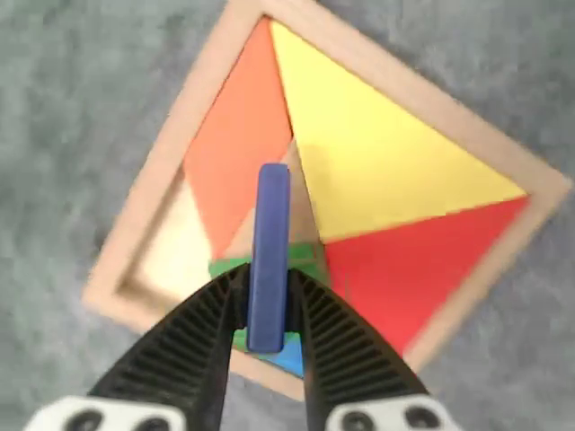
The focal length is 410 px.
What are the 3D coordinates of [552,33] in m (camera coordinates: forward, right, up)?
(0.122, 0.081, 0.053)

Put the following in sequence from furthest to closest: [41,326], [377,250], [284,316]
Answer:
[41,326] → [377,250] → [284,316]

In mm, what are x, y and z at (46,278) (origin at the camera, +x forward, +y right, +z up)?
(151, -87, -25)

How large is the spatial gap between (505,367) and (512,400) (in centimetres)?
1.8

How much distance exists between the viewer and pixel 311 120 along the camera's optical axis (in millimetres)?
123

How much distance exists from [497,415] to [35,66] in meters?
0.21

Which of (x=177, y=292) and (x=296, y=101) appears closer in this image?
(x=296, y=101)

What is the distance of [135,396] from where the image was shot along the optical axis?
78mm

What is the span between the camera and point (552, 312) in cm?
15.4

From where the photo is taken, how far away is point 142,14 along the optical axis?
12.1 cm

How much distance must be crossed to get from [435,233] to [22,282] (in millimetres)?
149

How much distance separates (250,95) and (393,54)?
0.05 m

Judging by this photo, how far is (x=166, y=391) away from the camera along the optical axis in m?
0.08

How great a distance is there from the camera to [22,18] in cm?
12.1

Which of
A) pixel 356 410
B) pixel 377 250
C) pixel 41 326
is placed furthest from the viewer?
pixel 41 326

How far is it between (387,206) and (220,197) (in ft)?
0.18

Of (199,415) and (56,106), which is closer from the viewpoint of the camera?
(199,415)

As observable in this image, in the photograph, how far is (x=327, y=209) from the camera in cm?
13.2

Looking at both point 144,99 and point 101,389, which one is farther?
point 144,99

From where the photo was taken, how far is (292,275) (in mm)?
122

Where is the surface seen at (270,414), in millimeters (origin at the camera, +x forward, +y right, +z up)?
(172, -5, -86)

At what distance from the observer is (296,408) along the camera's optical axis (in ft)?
0.56

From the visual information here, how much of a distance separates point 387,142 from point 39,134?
0.11m
